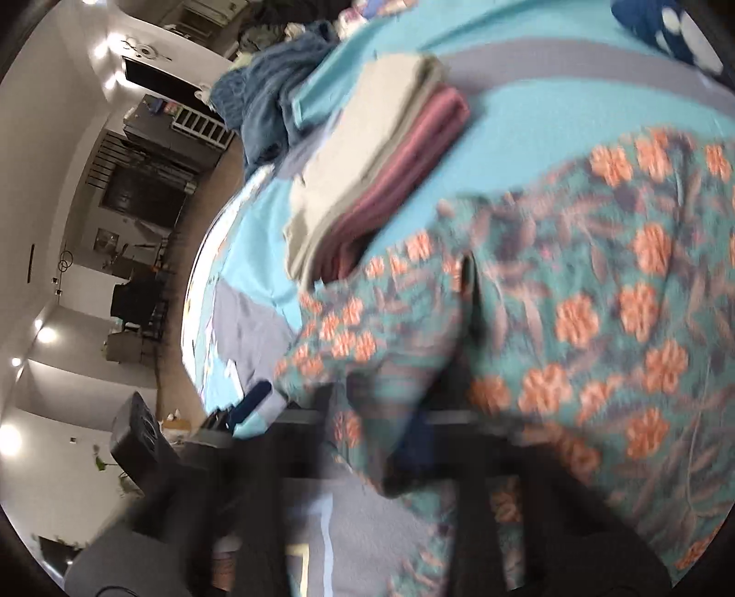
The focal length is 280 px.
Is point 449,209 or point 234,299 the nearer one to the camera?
point 449,209

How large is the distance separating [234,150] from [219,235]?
9.772 feet

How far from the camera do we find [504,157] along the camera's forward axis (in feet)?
0.41

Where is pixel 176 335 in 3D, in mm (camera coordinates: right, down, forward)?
(-2230, 534, 2708)

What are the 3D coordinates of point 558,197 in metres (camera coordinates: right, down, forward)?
(0.080, -0.039, 0.094)

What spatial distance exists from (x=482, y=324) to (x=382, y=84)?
0.19 meters

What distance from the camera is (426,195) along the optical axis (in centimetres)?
16.9

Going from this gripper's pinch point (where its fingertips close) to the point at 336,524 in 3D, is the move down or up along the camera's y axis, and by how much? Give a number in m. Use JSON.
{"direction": "down", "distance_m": 0.106}

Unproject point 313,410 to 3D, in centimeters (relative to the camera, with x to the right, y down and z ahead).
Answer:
(-1.8, 3.9, 8.5)

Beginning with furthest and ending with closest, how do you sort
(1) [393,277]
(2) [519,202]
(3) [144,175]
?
(3) [144,175] → (1) [393,277] → (2) [519,202]

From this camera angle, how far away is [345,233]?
20.2 centimetres

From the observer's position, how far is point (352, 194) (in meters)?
0.19

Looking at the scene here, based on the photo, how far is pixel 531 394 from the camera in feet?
0.26

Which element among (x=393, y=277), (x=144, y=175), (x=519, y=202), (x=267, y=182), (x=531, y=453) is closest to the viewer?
(x=531, y=453)

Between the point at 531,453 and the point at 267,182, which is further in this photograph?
the point at 267,182

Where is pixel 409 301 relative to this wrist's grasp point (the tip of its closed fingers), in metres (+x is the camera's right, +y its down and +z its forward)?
(0.019, -0.031, 0.005)

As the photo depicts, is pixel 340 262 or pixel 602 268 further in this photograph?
pixel 340 262

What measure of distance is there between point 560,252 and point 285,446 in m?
0.11

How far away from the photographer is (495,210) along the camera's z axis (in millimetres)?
115

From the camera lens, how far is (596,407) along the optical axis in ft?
0.20

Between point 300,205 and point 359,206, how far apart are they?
0.11 m

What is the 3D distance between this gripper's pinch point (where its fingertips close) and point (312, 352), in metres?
0.07

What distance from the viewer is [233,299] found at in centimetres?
48.2

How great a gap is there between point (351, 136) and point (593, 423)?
25.5cm

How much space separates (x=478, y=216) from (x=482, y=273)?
0.091ft

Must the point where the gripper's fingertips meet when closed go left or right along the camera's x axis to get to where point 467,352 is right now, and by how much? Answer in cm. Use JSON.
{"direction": "right", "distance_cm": 3.8}

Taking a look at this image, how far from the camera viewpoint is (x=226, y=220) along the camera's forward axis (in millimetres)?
665
